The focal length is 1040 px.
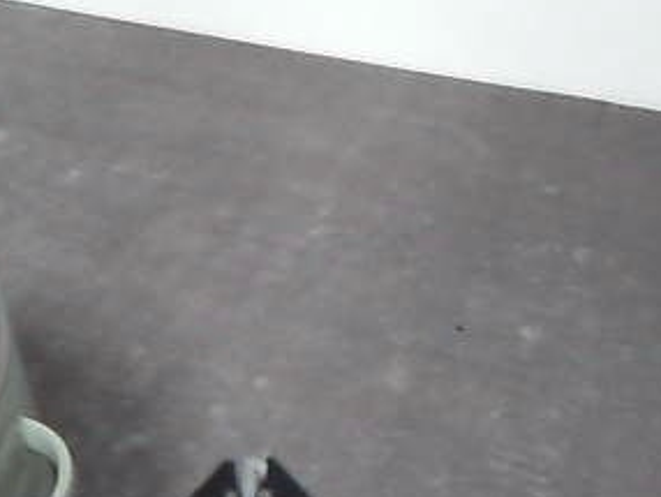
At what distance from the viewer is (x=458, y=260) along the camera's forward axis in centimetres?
66.1

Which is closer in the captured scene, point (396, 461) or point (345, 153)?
point (396, 461)

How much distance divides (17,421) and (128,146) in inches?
15.58

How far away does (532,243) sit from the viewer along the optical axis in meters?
0.676

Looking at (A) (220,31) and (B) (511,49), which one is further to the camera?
(A) (220,31)

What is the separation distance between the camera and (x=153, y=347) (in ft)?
1.935

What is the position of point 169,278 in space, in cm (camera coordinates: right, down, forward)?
(-9.9, 1.9, 63.8)

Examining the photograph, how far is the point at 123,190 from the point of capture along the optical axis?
709 mm

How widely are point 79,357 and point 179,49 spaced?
36.9cm

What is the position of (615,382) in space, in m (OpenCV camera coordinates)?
(0.155, 0.074, 0.582)

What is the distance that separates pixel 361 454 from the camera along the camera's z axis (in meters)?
0.536

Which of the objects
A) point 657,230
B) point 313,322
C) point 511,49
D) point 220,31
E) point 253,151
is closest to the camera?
point 313,322

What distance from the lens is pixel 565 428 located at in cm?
55.3

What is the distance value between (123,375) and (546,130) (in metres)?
0.381

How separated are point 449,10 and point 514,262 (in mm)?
254

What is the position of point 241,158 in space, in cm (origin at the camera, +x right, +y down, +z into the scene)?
(-6.4, -6.5, 74.5)

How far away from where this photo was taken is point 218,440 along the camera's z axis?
21.20 inches

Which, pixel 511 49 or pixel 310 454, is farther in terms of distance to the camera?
pixel 511 49

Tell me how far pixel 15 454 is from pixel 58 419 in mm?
169

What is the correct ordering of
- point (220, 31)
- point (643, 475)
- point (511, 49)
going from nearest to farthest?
point (643, 475), point (511, 49), point (220, 31)

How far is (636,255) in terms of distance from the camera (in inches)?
26.38

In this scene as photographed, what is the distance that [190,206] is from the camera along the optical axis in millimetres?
697

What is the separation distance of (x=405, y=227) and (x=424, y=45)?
0.221m
